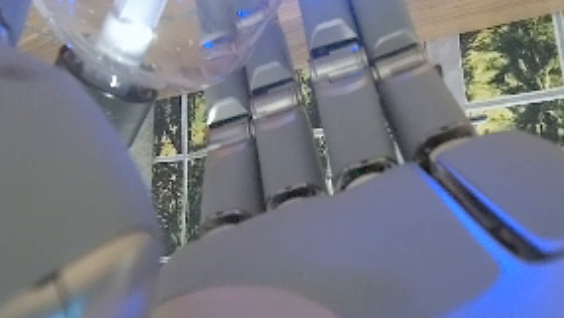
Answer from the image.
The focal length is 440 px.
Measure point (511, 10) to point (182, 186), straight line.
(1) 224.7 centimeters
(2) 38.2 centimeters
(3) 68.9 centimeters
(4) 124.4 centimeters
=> (3) 68.9 centimeters
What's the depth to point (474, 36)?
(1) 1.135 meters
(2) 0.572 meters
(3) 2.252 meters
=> (2) 0.572 meters
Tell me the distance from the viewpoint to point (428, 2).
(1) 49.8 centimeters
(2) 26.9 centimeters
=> (1) 49.8 centimeters
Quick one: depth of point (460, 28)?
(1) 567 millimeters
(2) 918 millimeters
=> (1) 567 millimeters
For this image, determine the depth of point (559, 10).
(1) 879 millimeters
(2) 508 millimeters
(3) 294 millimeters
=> (2) 508 millimeters
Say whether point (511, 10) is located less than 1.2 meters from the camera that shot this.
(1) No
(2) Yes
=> (2) Yes
